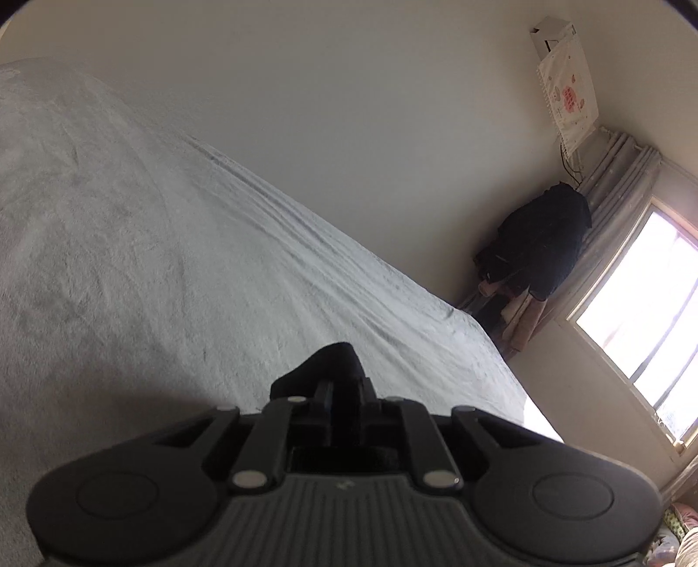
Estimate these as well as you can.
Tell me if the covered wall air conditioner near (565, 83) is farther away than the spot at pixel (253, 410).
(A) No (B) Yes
B
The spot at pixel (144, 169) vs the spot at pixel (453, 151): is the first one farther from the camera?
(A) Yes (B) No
B
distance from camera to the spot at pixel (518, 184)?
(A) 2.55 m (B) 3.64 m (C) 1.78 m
C
